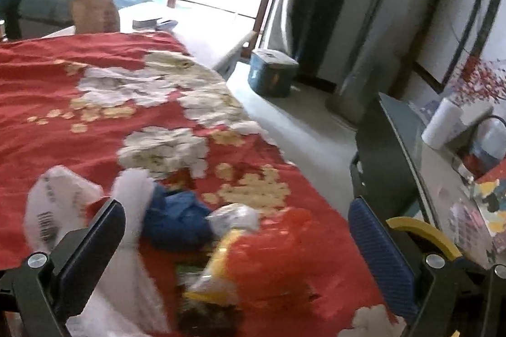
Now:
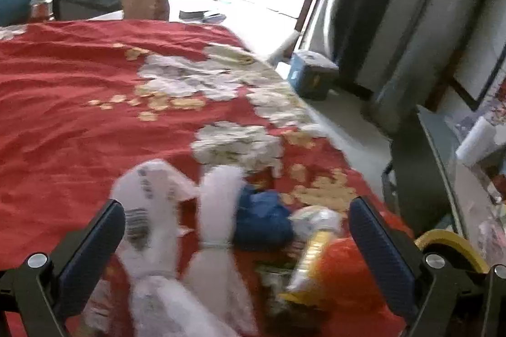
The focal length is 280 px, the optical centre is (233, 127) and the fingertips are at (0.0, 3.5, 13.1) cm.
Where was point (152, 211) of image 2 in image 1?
[58, 214]
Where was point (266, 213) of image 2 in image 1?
[179, 214]
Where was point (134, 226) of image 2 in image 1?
[44, 227]
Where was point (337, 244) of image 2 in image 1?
[238, 241]
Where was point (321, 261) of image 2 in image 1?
[227, 259]
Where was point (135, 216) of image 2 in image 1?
[44, 219]
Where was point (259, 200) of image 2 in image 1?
[174, 201]
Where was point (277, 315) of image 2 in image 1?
[184, 313]
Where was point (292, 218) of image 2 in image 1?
[210, 217]
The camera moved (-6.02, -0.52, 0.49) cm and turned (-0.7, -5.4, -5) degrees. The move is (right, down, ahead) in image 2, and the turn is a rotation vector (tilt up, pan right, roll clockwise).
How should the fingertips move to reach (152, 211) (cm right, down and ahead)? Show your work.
In image 1: (58, 214)
Lens distortion: too large to triangulate
Depth by eye ~ 16.8 cm
Right of the camera ~ -5.1 cm
Down from the camera ~ 5.3 cm
From the fingertips = (right, down, depth) - fingertips = (-5.1, 5.3, 16.8) - (0.0, 3.5, 13.1) = (-5.1, 1.8, 3.7) cm
Between the fingers? no
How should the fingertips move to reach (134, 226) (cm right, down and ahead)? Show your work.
In image 1: (44, 227)
Lens distortion: too large to triangulate
Depth by eye ~ 16.5 cm
Right of the camera ~ -6.4 cm
Down from the camera ~ 6.3 cm
From the fingertips = (right, down, depth) - fingertips = (-6.4, 6.3, 16.5) - (0.0, 3.5, 13.1) = (-6.4, 2.8, 3.4) cm
Between the fingers? no
